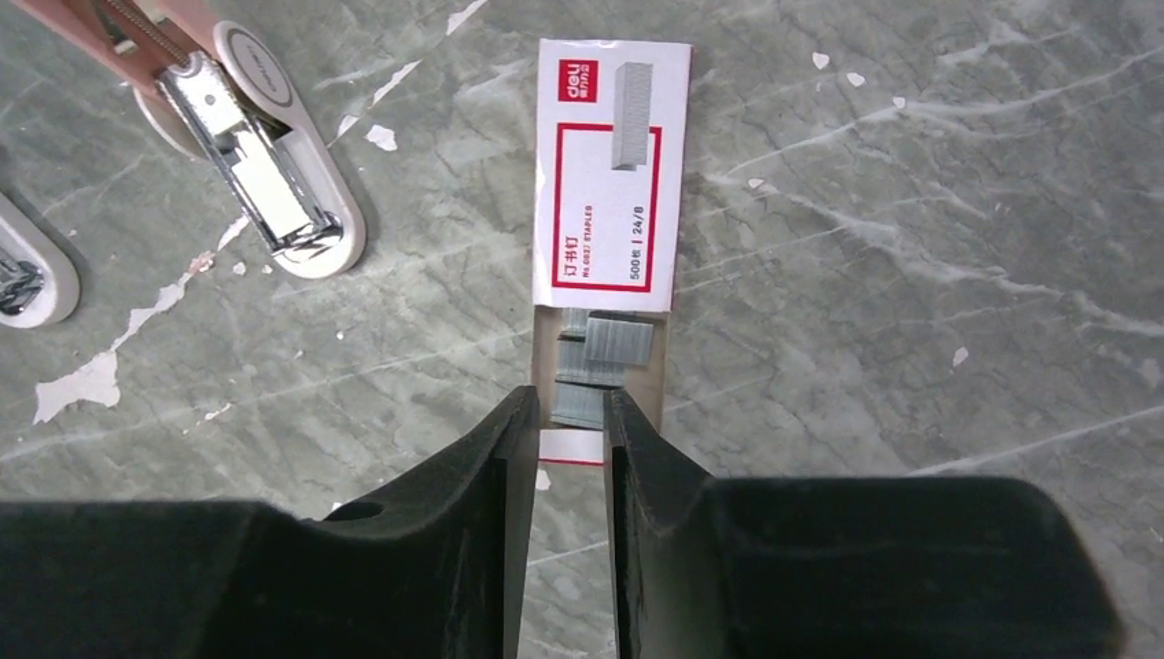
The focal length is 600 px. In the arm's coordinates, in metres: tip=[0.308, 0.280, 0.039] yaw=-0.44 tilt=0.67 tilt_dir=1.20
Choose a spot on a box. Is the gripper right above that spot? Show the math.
Box: pixel (612, 83)
Going straight down, the gripper lands at: (579, 370)
Offset right in the picture ≈ 0.009 m
Offset up in the picture ≈ 0.079 m
Picture right, in the arm's axes = (cos(yaw), sin(yaw)) = (cos(-0.44), sin(-0.44)) = (0.905, -0.426)
Picture up, in the arm's axes = (-sin(yaw), cos(yaw)) = (0.426, 0.905)
Move = offset right × picture right + offset up × picture up = 0.009 × (0.905, -0.426) + 0.079 × (0.426, 0.905) = (0.042, 0.068) m
Goal = tip + move = (0.308, 0.280) + (0.042, 0.068) = (0.350, 0.348) m
Distance to move = √(0.042² + 0.068²) = 0.080 m
Lined up (within 0.02 m)? 0.080 ≥ 0.02, so no
